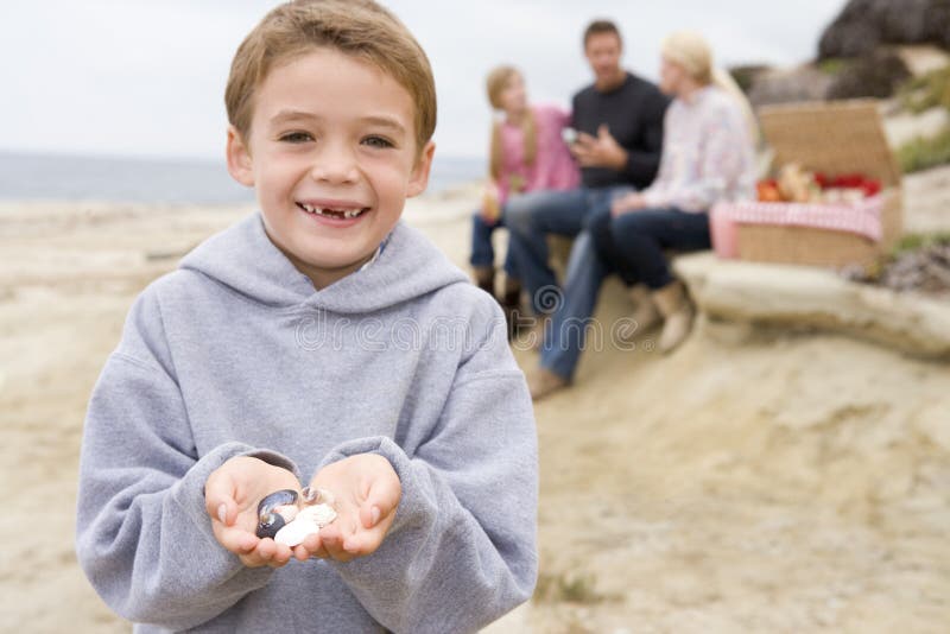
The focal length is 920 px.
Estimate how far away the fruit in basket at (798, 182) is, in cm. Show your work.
Opposite edges: (777, 183), (818, 183)
Real size ≈ 23.9 cm
Size in the image = 818 - 777 = 41 px
Distance = focal length · real size / size in the image = 920 · 23.9 / 41 = 536.3 cm
